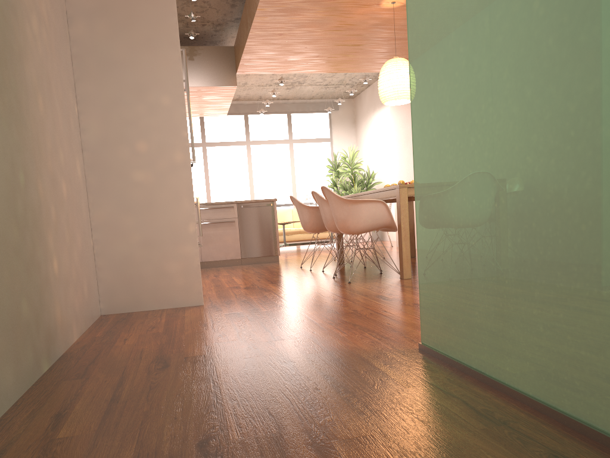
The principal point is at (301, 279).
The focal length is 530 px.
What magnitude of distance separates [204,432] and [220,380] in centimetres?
49

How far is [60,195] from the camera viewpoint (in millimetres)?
2841

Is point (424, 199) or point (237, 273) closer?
point (424, 199)

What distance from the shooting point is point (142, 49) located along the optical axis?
11.9ft

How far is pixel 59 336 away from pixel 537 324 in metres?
2.14

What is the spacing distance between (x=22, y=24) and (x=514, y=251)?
237 cm

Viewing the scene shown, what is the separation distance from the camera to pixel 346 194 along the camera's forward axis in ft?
41.1

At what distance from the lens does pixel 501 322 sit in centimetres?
161

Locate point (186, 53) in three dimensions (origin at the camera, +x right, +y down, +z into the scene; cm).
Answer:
(-166, -329, 766)

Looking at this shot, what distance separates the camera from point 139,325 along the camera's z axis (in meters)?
3.20

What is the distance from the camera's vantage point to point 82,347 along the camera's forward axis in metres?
2.70

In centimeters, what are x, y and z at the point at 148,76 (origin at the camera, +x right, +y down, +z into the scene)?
(-106, -141, 364)

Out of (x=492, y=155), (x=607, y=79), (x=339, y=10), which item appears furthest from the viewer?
(x=339, y=10)

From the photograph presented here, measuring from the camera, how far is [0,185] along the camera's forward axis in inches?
75.5

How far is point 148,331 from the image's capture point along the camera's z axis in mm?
3015

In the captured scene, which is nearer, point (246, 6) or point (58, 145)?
point (58, 145)

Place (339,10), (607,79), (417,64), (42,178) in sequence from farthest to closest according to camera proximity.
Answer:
(339,10), (42,178), (417,64), (607,79)

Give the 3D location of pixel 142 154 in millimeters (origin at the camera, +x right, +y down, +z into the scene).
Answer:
(-1110, -877, 3683)

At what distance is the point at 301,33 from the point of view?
6325mm

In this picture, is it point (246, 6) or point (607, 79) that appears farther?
point (246, 6)

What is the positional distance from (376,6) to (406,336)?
4.53 metres

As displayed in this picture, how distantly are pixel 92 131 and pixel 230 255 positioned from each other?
12.6ft

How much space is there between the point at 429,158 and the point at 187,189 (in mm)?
2227
